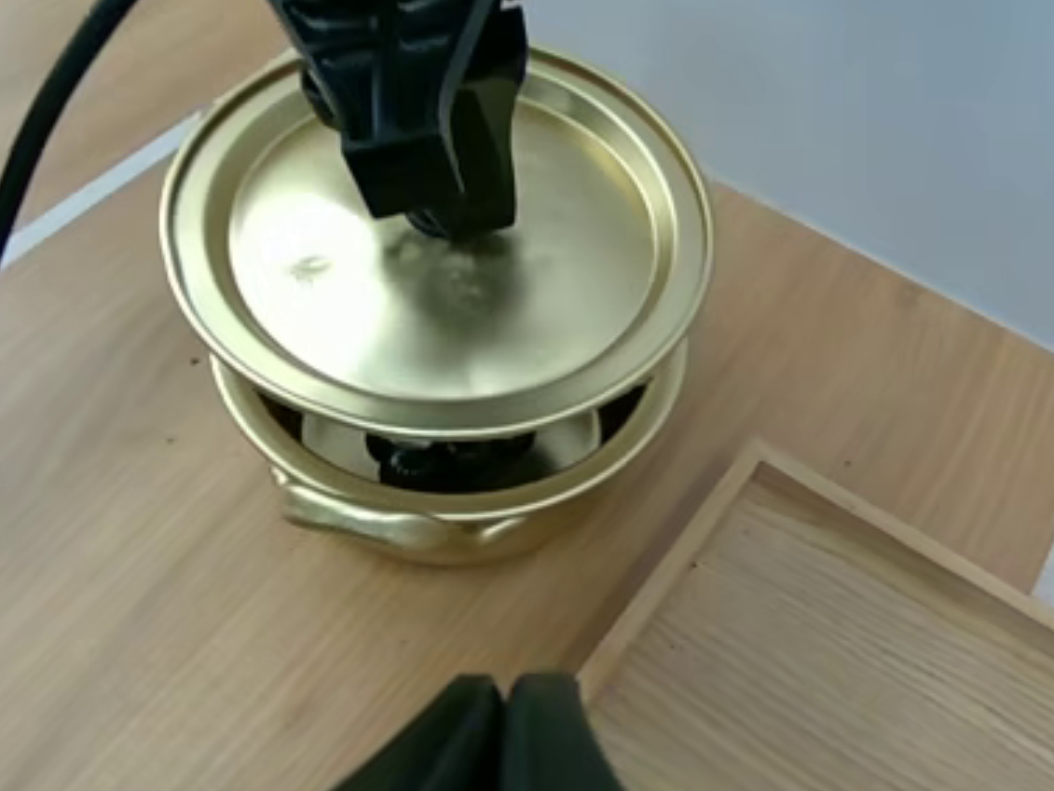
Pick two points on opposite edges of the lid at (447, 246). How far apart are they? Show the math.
Real size ≈ 16.7 cm
Endpoints: (166, 256), (711, 237)
Size in pixels = √((711 − 166)² + (256 − 237)²) = 545 px
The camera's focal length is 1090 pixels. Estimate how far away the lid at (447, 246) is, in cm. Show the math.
Distance = focal length × real size ÷ size in pixels = 1090 × 16.7 ÷ 545 = 33.4 cm
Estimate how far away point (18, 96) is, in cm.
52.7
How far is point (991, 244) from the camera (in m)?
0.488
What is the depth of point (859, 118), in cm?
48.0
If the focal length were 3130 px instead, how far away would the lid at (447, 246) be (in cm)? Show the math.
Distance = focal length × real size ÷ size in pixels = 3130 × 16.7 ÷ 545 = 95.9 cm
